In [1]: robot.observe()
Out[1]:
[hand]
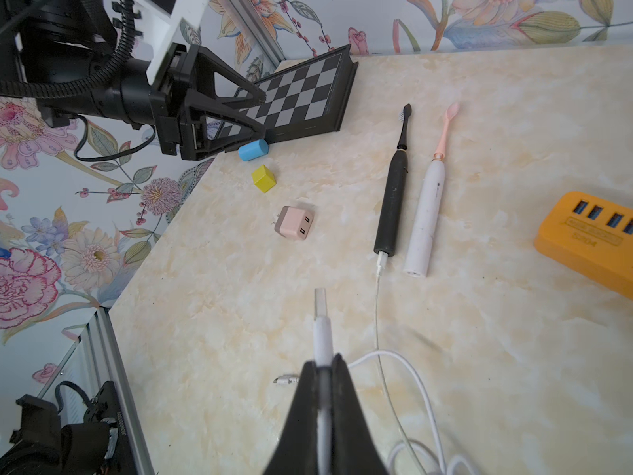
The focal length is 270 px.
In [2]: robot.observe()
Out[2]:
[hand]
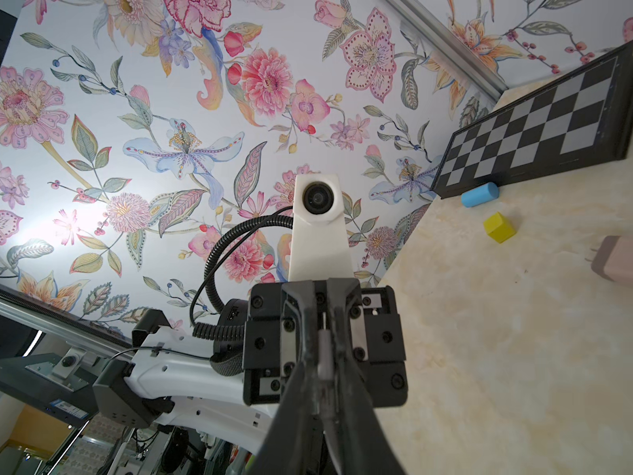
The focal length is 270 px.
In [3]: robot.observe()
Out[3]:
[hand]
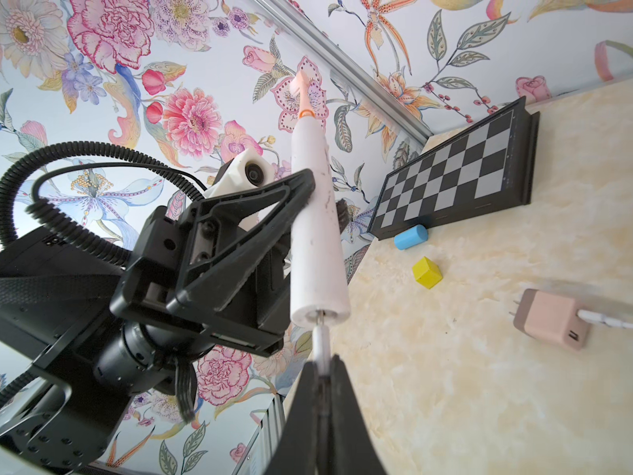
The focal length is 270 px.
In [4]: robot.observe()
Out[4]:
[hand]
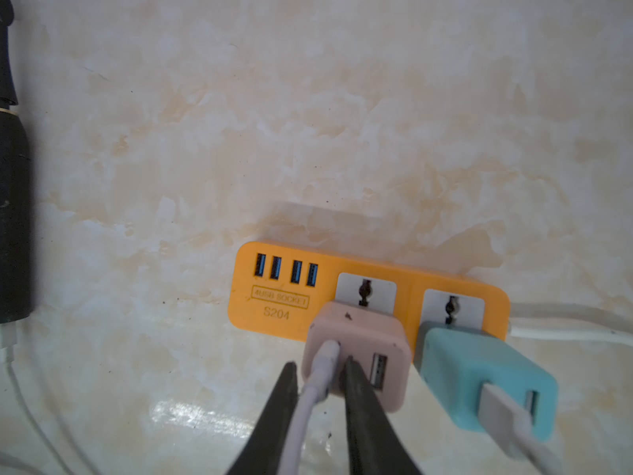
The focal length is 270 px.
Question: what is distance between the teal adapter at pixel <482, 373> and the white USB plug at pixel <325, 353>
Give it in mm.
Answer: approx. 63 mm

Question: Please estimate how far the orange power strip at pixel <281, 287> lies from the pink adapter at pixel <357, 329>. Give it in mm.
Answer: approx. 57 mm

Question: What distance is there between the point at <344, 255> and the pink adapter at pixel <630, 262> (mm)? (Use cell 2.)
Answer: approx. 299 mm

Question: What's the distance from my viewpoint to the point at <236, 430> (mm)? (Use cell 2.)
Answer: approx. 379 mm

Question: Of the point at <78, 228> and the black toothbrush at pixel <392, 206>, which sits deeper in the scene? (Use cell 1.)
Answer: the point at <78, 228>

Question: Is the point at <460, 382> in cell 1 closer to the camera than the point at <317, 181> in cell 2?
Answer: no

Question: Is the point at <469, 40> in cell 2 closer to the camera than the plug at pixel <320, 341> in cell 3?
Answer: no

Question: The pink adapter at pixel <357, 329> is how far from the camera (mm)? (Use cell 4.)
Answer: approx. 106 mm

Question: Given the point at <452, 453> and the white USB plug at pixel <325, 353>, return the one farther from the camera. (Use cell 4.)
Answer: the point at <452, 453>

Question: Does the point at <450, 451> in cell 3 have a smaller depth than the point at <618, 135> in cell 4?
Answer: no

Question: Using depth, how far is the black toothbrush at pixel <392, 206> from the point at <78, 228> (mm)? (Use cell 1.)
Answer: approx. 653 mm

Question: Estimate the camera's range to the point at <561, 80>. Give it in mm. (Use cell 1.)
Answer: approx. 291 mm

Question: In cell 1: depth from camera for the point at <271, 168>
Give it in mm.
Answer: approx. 512 mm

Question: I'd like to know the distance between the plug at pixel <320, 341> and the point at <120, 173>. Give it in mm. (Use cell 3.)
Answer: approx. 646 mm

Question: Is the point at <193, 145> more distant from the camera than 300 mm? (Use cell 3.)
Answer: yes

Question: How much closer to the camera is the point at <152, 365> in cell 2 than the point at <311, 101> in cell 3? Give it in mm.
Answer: 314 mm

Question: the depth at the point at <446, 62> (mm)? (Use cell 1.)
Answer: approx. 388 mm

